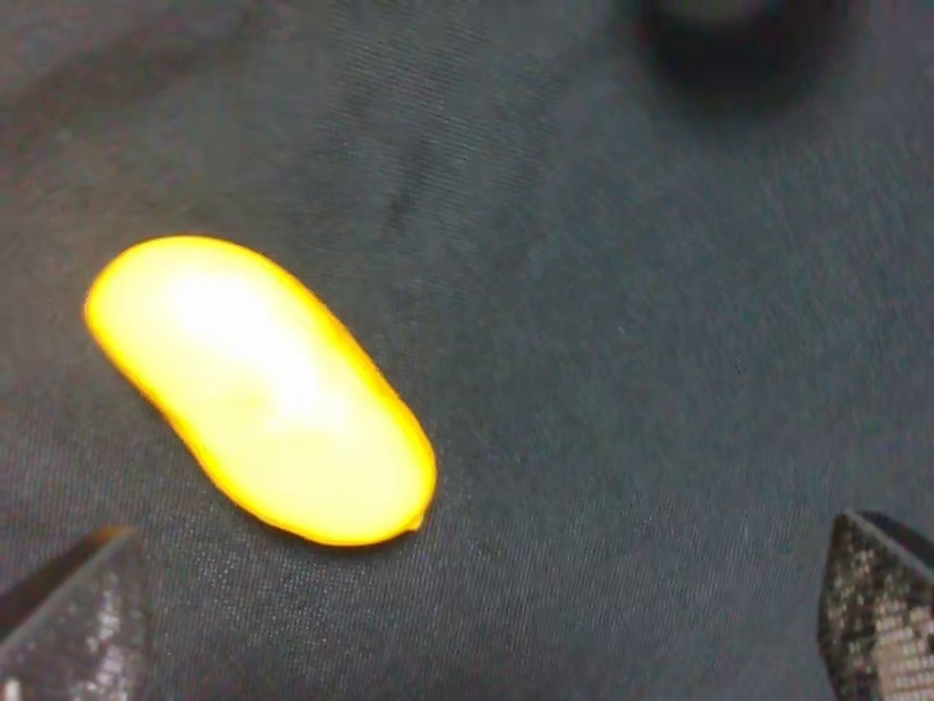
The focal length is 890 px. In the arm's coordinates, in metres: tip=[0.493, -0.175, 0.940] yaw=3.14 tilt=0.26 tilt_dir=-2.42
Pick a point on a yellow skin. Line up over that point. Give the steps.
Yellow skin: at (260, 380)
Spot straight below the gripper: (346, 312)
Error right in the picture ≈ -0.029 m
Error up in the picture ≈ -0.010 m
Picture right, in the arm's axes = (cos(yaw), sin(yaw)) = (cos(3.14), sin(3.14)) = (-1.000, 0.002)
Picture up, in the arm's axes = (-sin(yaw), cos(yaw)) = (-0.002, -1.000)
Move = error right * picture right + error up * picture up = -0.029 * (-1.000, 0.002) + (-0.010) * (-0.002, -1.000) = (0.029, 0.010) m
Target = tip + move = (0.493, -0.175) + (0.029, 0.010) = (0.522, -0.165) m
Distance to move = sqrt(0.029^2 + 0.010^2) = 0.031 m
Lined up before moving (within 0.02 m)? 0.031 >= 0.02, so no
